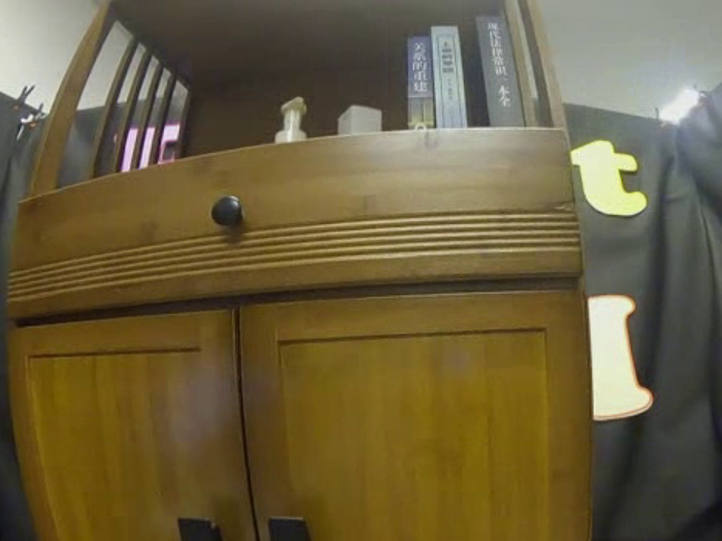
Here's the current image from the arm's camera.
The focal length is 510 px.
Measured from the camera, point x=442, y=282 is 14.9 inches away.
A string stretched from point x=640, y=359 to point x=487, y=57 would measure 31.9 inches.
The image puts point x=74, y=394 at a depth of 16.1 inches.
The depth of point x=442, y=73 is 22.8 inches.
